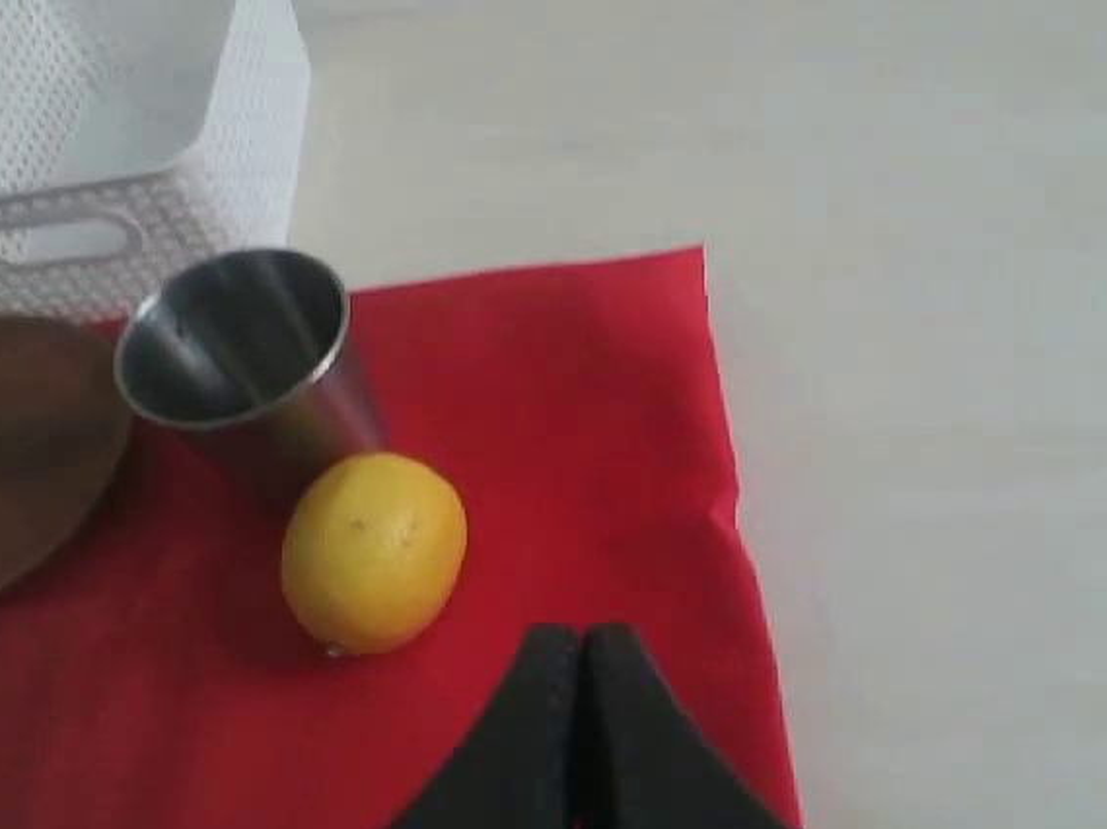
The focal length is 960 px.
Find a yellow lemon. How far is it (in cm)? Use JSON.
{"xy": [376, 530], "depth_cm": 28.9}
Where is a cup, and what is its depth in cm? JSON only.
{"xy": [234, 359], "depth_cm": 35.8}
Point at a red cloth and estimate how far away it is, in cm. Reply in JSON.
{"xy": [160, 740], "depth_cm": 31.5}
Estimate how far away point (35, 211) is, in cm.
37.0
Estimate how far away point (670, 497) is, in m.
0.322
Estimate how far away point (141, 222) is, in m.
0.377
